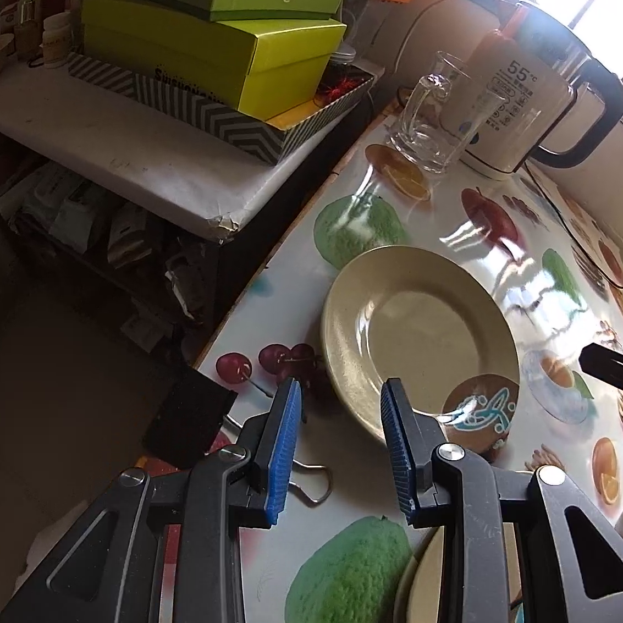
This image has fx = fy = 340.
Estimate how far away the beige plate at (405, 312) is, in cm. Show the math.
Actual size ≈ 11.1 cm
Edges: (375, 248), (442, 407)
Apparent size = √((442 − 375)² + (407 − 248)²) = 173 px
Depth = focal length × actual size ÷ apparent size = 340 × 11.1 ÷ 173 = 21.8 cm
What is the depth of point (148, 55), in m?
0.209
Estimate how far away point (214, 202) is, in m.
0.220
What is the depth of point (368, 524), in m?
0.154
